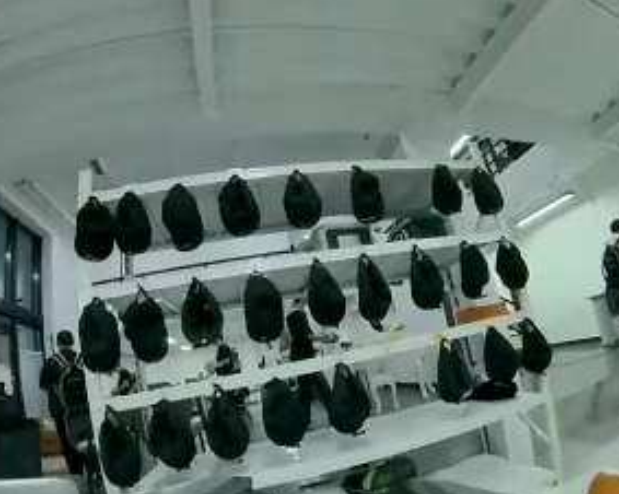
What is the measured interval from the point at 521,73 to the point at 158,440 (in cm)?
347.3

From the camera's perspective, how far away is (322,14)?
73.17 inches

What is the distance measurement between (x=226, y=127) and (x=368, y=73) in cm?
108.3

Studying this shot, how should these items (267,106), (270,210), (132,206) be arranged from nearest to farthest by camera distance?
(132,206) < (270,210) < (267,106)

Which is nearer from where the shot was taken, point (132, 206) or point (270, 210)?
point (132, 206)

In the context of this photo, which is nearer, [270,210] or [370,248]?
[370,248]

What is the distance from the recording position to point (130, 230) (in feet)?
3.967

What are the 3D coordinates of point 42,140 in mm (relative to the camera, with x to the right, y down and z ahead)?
(-1890, -839, 2054)

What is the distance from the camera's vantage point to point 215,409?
101.5cm

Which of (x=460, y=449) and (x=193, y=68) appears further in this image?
(x=193, y=68)

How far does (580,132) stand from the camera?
10.103 feet

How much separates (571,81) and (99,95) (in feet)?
12.436

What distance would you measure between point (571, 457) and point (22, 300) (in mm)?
8492

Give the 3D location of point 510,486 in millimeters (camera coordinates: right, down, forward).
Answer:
(1009, 1141, 1195)

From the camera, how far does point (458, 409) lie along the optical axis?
1429mm

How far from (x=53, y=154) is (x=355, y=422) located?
8.657ft

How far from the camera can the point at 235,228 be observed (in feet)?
4.360

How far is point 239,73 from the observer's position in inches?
84.66

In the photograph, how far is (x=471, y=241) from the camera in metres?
1.524

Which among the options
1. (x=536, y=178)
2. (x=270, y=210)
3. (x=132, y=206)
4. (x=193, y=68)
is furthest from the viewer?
(x=536, y=178)

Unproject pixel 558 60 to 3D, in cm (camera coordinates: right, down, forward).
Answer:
(201.3, -166.2, 228.1)

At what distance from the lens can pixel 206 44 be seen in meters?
1.724

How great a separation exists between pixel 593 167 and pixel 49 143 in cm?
641.0
